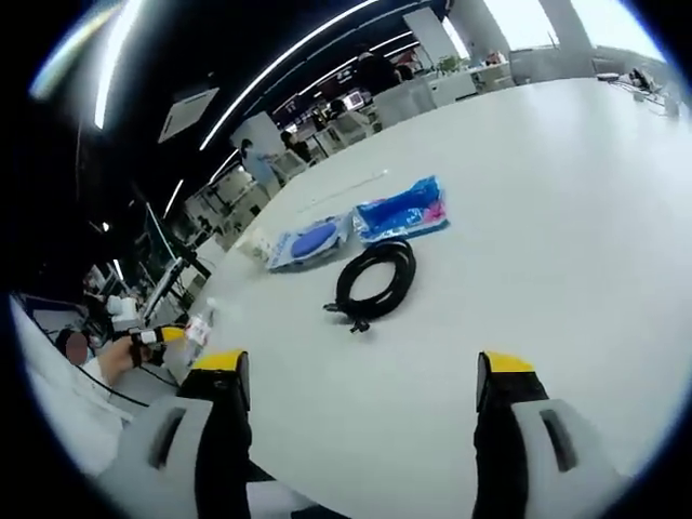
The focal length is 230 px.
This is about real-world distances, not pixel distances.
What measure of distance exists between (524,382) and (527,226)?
190 millimetres

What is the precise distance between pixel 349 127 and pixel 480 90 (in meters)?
2.09

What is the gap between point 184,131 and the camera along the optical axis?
292.7 centimetres

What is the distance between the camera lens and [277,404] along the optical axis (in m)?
0.20

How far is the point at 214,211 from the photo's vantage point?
4.77 m

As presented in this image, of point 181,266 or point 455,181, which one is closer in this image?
point 455,181

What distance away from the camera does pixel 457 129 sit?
0.51 metres

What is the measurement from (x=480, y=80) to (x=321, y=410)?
3.75m

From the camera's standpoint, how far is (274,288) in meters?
0.39

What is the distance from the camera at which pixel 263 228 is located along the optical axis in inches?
30.29

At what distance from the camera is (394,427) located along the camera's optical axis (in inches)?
5.16

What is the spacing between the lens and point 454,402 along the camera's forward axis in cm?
12.4

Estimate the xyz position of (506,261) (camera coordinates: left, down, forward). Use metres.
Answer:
(-0.139, 0.009, 0.183)

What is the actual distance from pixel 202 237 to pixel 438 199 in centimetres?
595.2

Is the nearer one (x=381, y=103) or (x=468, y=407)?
(x=468, y=407)

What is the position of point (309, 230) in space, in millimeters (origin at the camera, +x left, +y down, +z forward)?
(101, -42, 466)

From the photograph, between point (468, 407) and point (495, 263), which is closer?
point (468, 407)

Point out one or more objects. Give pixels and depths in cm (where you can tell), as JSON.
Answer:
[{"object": "bottle", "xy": [198, 328], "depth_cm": 37.9}, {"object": "blue packets", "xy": [402, 210], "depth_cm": 31.3}, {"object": "cable", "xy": [375, 283]}]
